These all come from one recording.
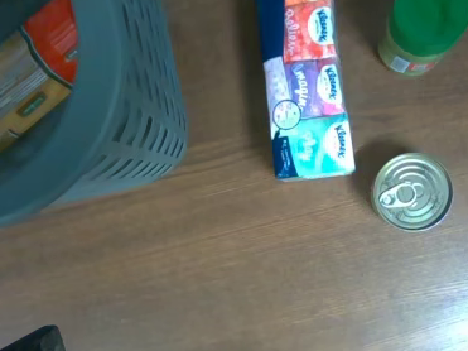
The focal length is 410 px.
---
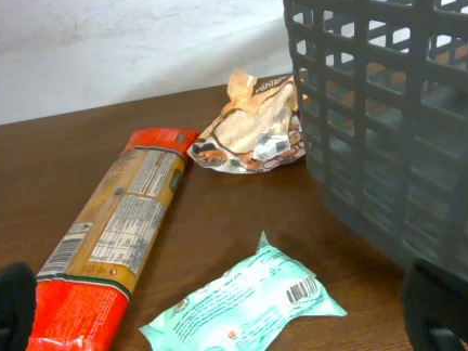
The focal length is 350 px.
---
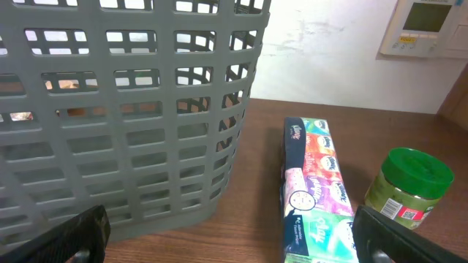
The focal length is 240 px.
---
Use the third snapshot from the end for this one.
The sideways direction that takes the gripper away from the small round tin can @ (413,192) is left.
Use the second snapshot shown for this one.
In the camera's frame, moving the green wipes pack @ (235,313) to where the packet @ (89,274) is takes 12 cm left, 1 cm up and 4 cm forward.
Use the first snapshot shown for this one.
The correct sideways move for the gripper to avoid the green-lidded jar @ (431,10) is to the left.
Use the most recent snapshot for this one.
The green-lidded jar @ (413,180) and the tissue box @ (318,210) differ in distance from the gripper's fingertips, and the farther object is the green-lidded jar.
